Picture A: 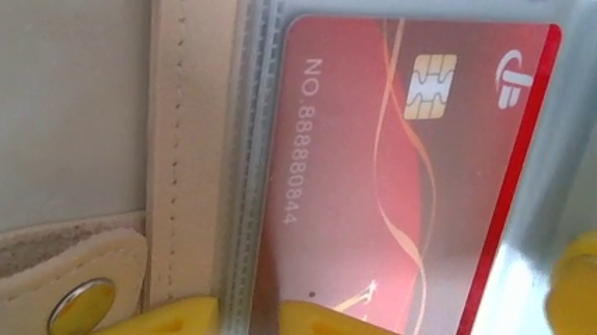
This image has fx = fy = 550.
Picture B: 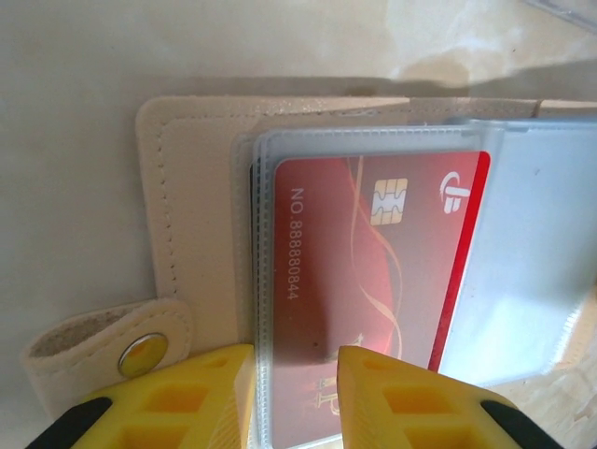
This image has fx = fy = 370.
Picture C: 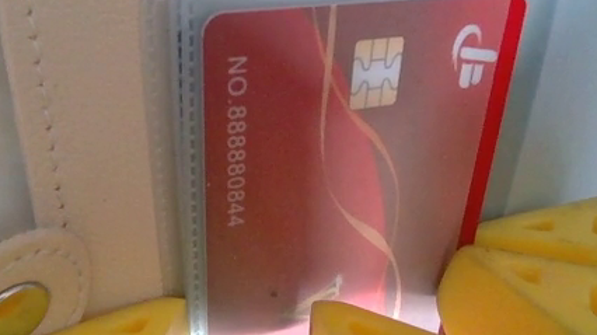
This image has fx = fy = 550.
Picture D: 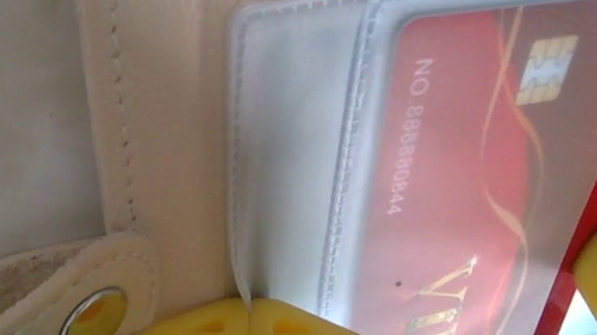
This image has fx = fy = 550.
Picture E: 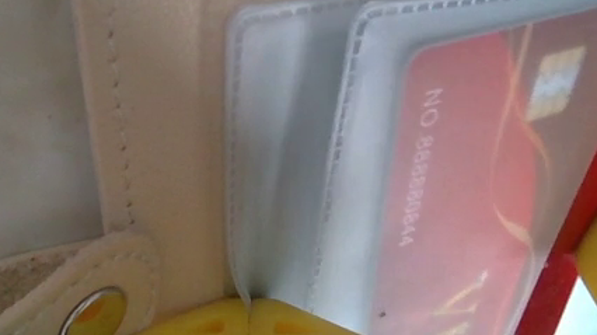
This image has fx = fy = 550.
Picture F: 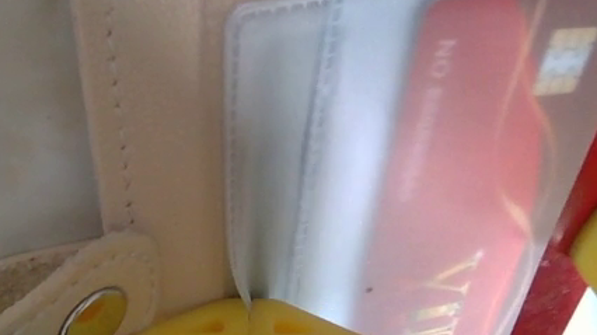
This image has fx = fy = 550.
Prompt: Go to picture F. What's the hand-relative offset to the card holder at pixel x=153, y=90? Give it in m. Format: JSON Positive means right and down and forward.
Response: {"right_m": -0.012, "down_m": -0.046, "forward_m": -0.007}

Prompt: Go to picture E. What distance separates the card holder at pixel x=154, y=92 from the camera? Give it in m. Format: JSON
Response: {"estimate_m": 0.066}

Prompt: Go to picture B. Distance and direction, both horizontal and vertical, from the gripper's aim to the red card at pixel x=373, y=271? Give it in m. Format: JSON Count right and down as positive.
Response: {"right_m": 0.019, "down_m": -0.022}

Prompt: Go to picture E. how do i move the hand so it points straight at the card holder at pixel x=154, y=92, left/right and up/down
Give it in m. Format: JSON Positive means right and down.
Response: {"right_m": -0.011, "down_m": -0.046}

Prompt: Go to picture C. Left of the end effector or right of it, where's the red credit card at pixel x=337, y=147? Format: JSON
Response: {"estimate": "right"}

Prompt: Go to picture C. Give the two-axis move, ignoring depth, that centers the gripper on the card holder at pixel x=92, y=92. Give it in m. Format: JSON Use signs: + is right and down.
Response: {"right_m": -0.021, "down_m": -0.044}

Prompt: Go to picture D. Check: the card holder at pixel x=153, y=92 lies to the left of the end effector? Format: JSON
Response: {"estimate": true}

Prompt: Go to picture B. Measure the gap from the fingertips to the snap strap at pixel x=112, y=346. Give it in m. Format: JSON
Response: {"estimate_m": 0.044}

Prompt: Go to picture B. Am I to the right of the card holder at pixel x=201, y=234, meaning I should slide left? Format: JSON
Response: {"estimate": true}

